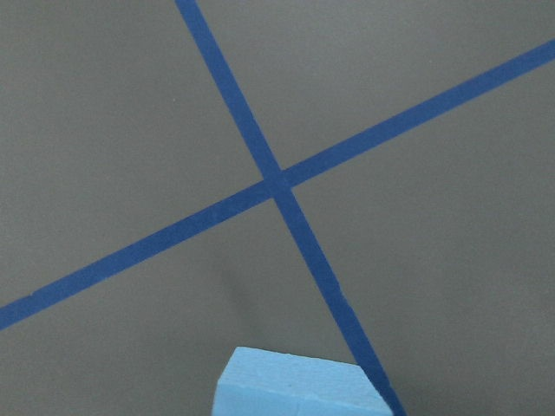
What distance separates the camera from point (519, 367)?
196mm

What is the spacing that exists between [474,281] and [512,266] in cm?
2.1

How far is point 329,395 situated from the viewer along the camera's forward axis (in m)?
0.141

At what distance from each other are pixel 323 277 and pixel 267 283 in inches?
1.10

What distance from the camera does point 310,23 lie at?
218 millimetres

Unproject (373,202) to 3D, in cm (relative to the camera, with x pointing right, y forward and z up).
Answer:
(4.9, 20.6, 0.4)

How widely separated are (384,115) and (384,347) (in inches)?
4.63

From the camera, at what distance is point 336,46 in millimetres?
216

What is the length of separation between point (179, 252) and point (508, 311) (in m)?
0.167

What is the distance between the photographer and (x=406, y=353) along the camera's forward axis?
197 millimetres

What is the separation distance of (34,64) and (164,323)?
15.4 centimetres

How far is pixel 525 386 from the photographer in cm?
19.5

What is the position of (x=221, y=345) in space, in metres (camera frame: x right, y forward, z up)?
(-0.027, 0.197, -0.066)

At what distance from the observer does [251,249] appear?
20.3cm

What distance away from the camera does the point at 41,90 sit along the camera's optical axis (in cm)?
21.3

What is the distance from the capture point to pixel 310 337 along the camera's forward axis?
19.8cm

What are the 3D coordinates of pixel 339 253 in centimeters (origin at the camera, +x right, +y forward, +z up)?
(3.1, 20.3, -2.2)

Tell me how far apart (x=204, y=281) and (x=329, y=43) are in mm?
142

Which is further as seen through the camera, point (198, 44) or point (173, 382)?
point (198, 44)
